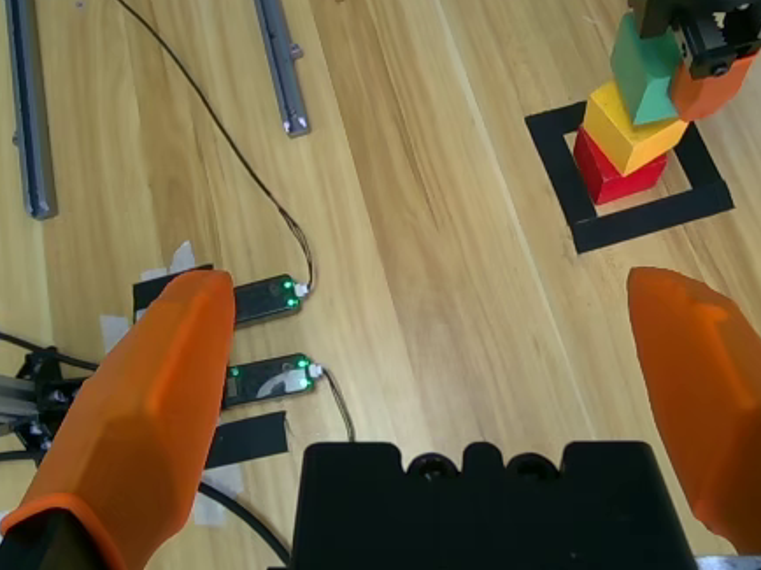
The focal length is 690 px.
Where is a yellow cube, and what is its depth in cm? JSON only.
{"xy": [628, 144], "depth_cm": 36.7}
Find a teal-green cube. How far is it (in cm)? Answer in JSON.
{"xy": [644, 64], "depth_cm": 31.6}
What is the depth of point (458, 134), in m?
0.464
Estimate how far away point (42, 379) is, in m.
0.425
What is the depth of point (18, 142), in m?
0.486
